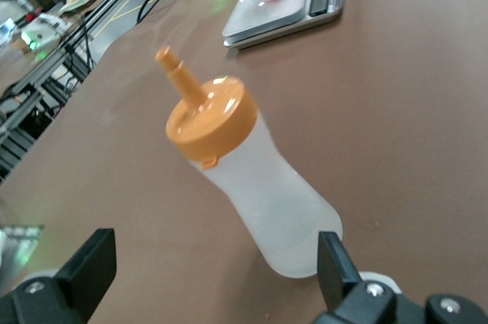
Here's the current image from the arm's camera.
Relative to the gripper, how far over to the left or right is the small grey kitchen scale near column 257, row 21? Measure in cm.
Right: 3.8 cm
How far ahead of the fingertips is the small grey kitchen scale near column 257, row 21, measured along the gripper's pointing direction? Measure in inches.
About 16.3 in
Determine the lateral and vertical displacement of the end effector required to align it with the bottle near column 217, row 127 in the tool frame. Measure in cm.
Left: 0.2 cm, then up: 4.9 cm
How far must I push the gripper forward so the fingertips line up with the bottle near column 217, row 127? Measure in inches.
About 0.9 in
